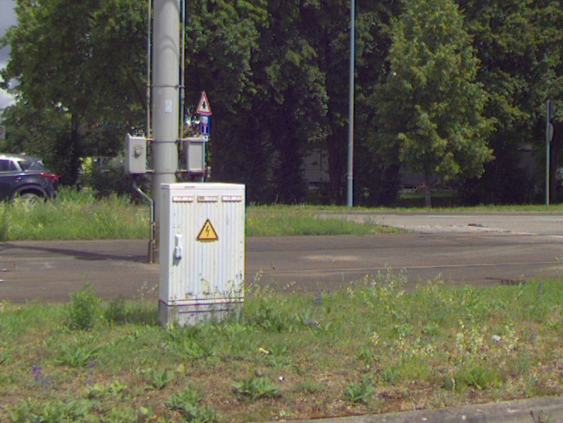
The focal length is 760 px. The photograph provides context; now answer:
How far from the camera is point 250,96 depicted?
32270 millimetres

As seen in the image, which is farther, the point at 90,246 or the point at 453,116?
the point at 453,116

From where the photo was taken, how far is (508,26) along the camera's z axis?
3024cm

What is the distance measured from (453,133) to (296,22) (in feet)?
34.3

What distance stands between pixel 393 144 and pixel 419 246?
16102 millimetres

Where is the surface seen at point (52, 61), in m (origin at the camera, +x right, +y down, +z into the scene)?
(-8.93, -5.61, 29.19)

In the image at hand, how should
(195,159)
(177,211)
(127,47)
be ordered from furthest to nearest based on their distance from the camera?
(127,47)
(195,159)
(177,211)

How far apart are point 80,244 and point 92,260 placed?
1756 mm

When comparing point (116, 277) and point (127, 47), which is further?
point (127, 47)

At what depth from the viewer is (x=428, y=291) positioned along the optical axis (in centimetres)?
741

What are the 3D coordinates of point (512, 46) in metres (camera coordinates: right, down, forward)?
(9.40, -6.46, 31.03)

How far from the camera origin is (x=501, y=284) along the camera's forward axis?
26.3ft

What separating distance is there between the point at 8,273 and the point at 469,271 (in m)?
5.51

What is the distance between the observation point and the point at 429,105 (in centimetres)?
2650

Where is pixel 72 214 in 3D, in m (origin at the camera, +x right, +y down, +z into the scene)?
(-3.94, 0.05, 14.35)

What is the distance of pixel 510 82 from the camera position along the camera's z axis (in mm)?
31789

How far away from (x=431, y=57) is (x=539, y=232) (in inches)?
497

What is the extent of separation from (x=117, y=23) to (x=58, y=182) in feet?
37.3

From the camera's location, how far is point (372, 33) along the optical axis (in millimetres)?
32273

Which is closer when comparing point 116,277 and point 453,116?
point 116,277

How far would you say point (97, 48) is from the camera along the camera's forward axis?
27963 mm

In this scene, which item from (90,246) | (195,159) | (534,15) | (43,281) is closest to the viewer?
(43,281)

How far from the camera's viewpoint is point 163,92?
10072mm
